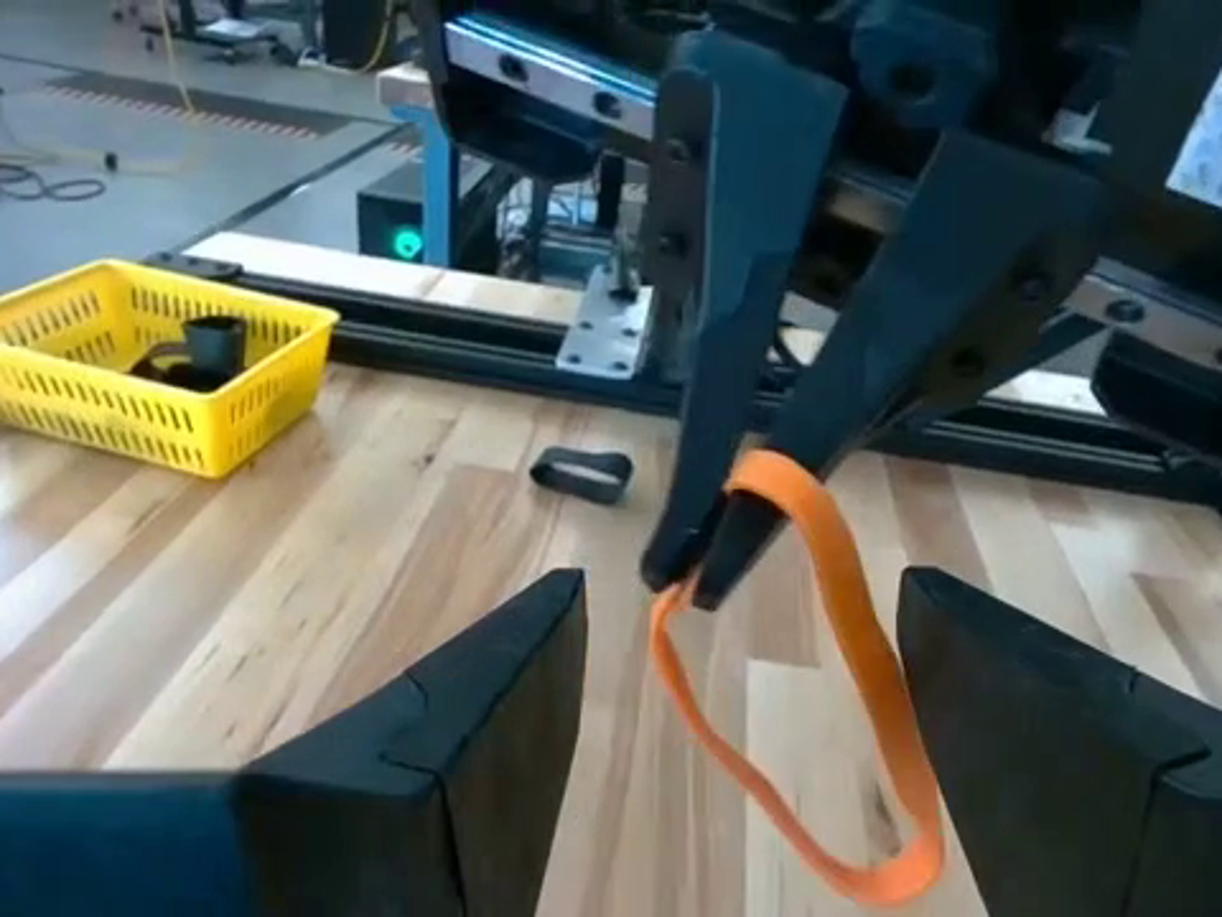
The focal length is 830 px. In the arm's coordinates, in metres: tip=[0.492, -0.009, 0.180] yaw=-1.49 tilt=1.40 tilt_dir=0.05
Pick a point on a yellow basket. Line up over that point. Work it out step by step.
Yellow basket: pixel (199, 424)
Going straight down, the gripper lands: below the picture
Error right in the picture ≈ -0.219 m
Error up in the picture ≈ 0.258 m
Picture right, in the arm's axes = (cos(yaw), sin(yaw)) = (cos(-1.49), sin(-1.49)) = (0.081, -0.997)
Picture up, in the arm's axes = (-sin(yaw), cos(yaw)) = (0.997, 0.081)
Move = error right × picture right + error up × picture up = -0.219 × (0.081, -0.997) + 0.258 × (0.997, 0.081) = (0.239, 0.239) m
Goal = tip + move = (0.492, -0.009) + (0.239, 0.239) = (0.731, 0.230) m
Length of the move = √(0.239² + 0.239²) = 0.338 m
Lined up to begin with (within 0.02 m)? 0.338 ≥ 0.02, so no
